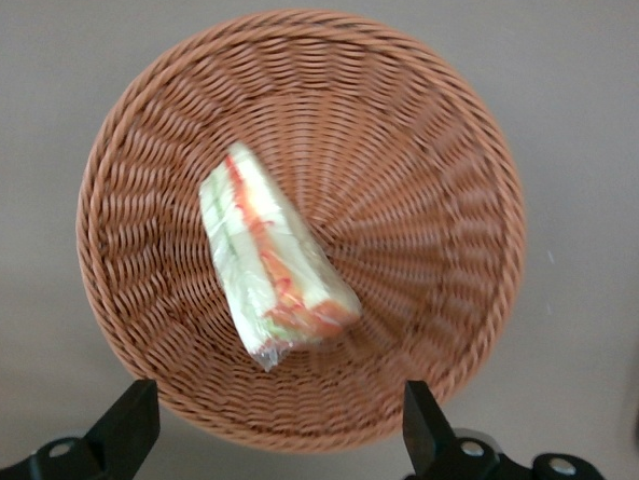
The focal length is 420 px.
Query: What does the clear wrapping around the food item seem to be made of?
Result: It seems to be made of thin, transparent plastic.
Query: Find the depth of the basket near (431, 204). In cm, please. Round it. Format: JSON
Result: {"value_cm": 31}
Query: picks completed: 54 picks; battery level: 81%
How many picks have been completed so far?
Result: 54 picks have been completed.
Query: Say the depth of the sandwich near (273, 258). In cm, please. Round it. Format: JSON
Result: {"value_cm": 22}
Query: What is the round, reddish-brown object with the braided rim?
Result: A woven basket
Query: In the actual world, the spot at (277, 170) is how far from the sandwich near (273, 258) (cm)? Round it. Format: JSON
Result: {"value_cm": 11}
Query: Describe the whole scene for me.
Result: A round wicker basket sits on a plain grey surface, seen from above. Inside it, left of the centre, lies what looks like a wrapped sandwich with white, green and orange-red parts. Two black gripper fingers reach in from the bottom corners of the view.
